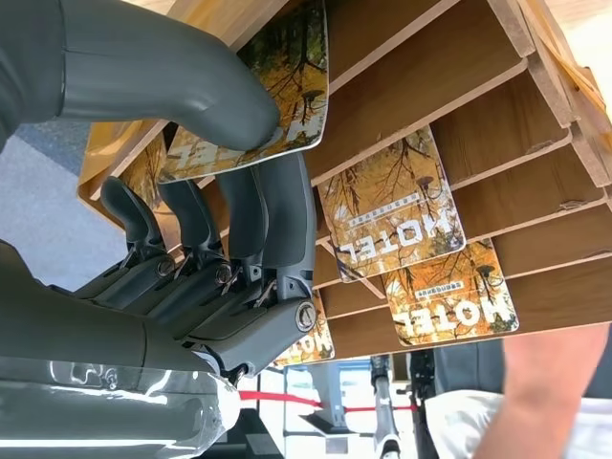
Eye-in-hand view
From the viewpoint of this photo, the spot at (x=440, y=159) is 6 in away.
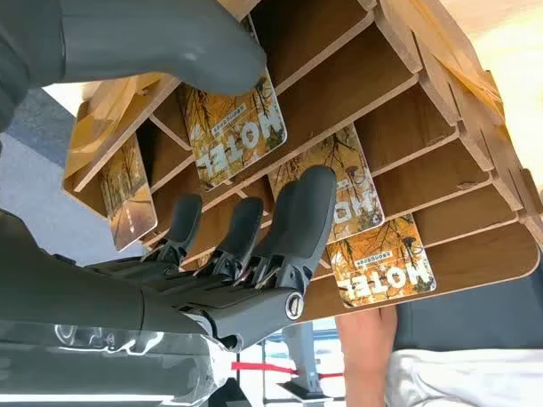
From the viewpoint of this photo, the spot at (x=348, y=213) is 7 in away.
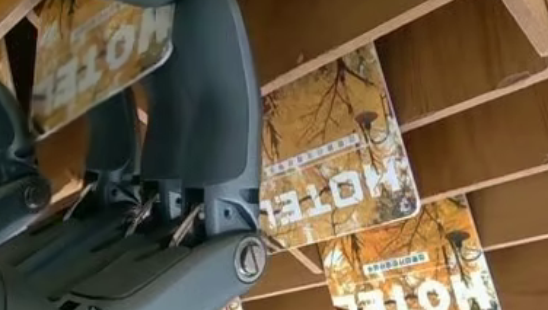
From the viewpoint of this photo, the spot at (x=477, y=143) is 7 in away.
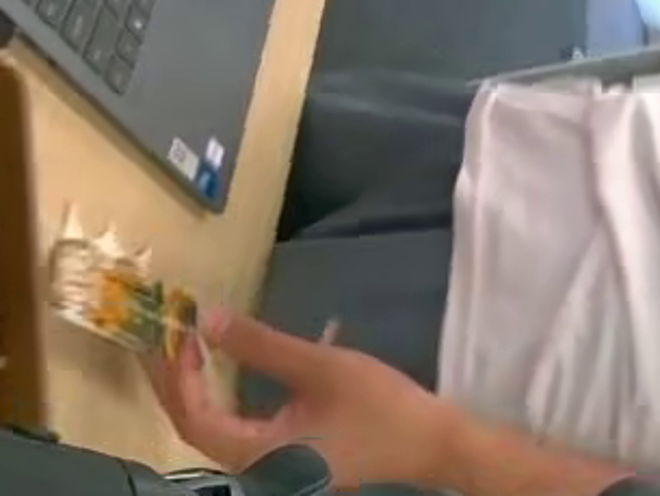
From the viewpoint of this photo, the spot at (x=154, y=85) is 21 in away.
